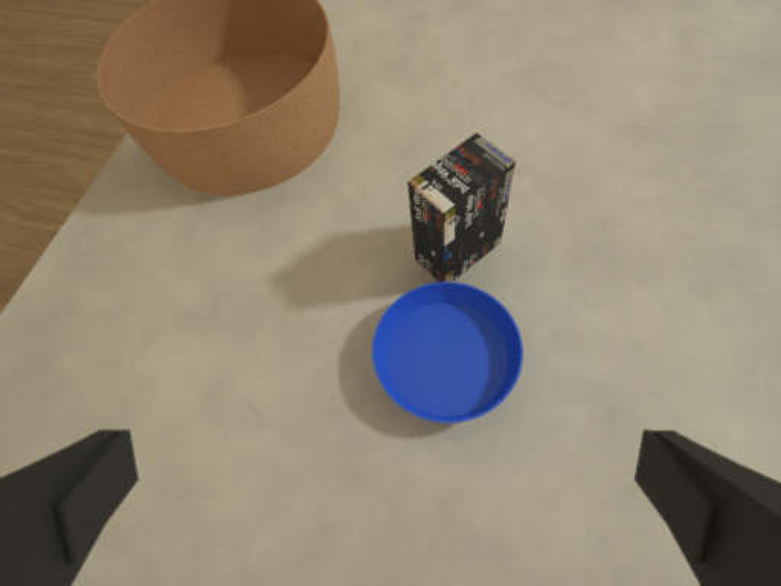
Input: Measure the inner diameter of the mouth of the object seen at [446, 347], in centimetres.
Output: 8.1 cm
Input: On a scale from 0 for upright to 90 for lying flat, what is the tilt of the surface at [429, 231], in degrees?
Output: 0°
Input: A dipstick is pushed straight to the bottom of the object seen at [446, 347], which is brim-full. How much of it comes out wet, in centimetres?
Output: 1.4 cm
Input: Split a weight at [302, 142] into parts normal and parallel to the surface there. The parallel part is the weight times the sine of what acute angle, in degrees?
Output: 84°
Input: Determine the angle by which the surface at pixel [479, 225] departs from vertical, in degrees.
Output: 0°
